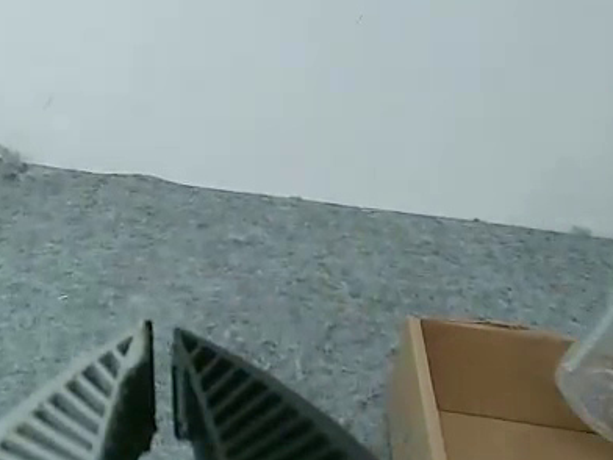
Depth reading at the point at (540, 208)?
The camera sees the point at (540, 208) at a depth of 20.1 in.
Work out whether the point at (272, 33) or the point at (265, 418) is the more distant one.
Seen from the camera, of the point at (272, 33) and the point at (265, 418) the further one is the point at (272, 33).
So how far away from us is the point at (493, 186) in this picture?
In this image, the depth of the point at (493, 186) is roughly 19.8 in.
depth from camera for the point at (390, 91)
In this image, the depth of the point at (390, 91) is roughly 18.3 in.
